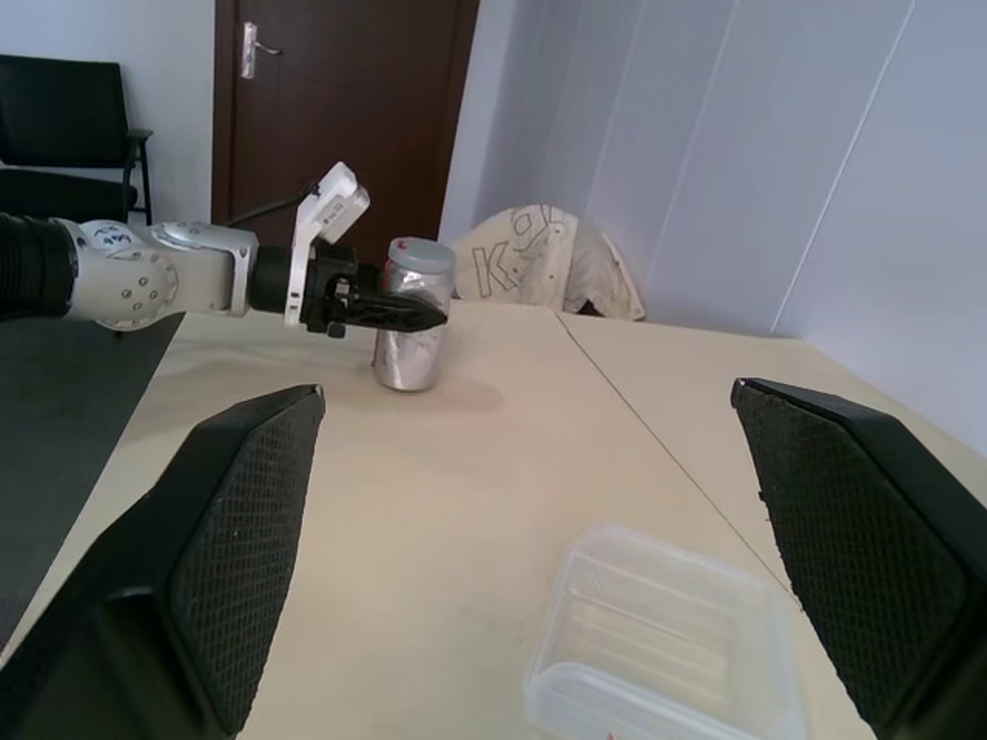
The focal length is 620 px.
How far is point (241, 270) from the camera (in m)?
0.421
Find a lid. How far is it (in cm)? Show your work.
Pixel: (423, 255)
Endpoints: (389, 250), (454, 261)
Size in pixels = sqrt((454 - 389)**2 + (261 - 250)**2) = 66 px
Real size ~ 5.0 cm
Distance = focal length * real size / size in pixels = 620 * 5.0 / 66 = 47.0 cm
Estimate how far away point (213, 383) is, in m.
0.429
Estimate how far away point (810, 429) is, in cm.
8.1
